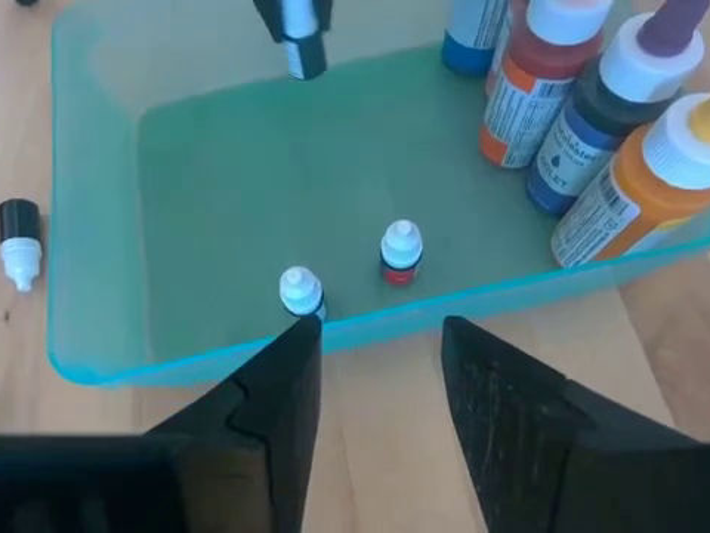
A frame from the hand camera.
Given the point at (x=534, y=296) and the point at (x=175, y=129), the farther one from the lens is the point at (x=175, y=129).
Measured from the camera, the closer of the point at (x=108, y=208) and the point at (x=707, y=513) is the point at (x=707, y=513).
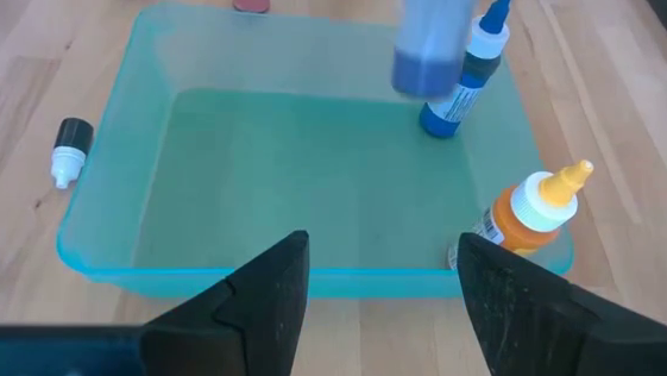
Given the point at (x=13, y=306) and the point at (x=379, y=161), the farther one from the lens is the point at (x=379, y=161).
Measured from the camera, the closer of the point at (x=497, y=261) and the point at (x=433, y=31) is the point at (x=497, y=261).
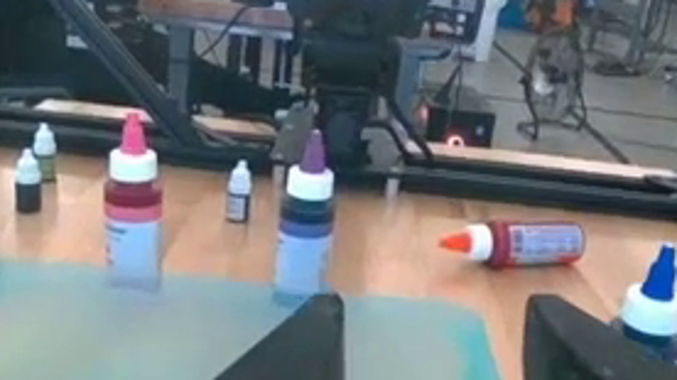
Given the point at (x=366, y=251) and the point at (x=589, y=99), the farther one from the lens is the point at (x=589, y=99).
Measured from the camera, the closer of the point at (x=226, y=263) and the point at (x=143, y=197) is the point at (x=143, y=197).
